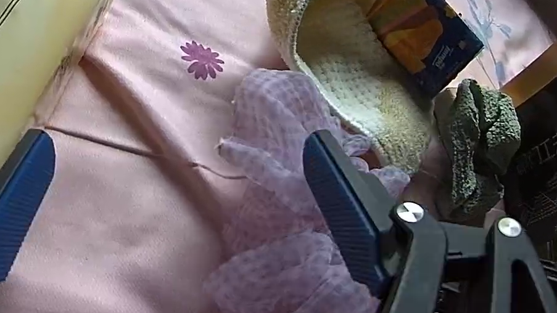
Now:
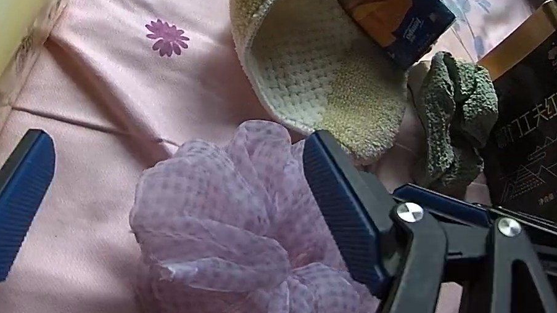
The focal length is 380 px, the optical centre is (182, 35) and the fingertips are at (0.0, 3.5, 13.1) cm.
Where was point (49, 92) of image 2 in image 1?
[83, 112]
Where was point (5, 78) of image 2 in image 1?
[43, 98]
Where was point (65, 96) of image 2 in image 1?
[99, 116]
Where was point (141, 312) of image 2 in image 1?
out of view
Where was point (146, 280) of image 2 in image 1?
[175, 305]
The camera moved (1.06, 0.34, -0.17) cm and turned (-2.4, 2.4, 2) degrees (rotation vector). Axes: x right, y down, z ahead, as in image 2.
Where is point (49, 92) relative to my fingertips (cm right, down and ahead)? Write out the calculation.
Match in image 1: (83, 112)
Lens distortion: too large to triangulate
Depth: about 17.1 cm
Right of the camera: about -6.3 cm
Down from the camera: about 2.7 cm
Offset = (right, down, depth) - fingertips = (-6.3, 2.7, 17.1) - (0.0, 3.5, 13.1) = (-6.3, -0.8, 4.0) cm
Would closing now pinch that exact spot? no
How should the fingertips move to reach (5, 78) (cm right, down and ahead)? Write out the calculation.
Match in image 1: (43, 98)
Lens distortion: too large to triangulate
Depth: about 13.0 cm
Right of the camera: about -6.6 cm
Down from the camera: about 1.6 cm
Offset = (right, down, depth) - fingertips = (-6.6, 1.6, 13.0) - (0.0, 3.5, 13.1) = (-6.6, -1.9, -0.1) cm
Would closing now pinch that exact spot? no
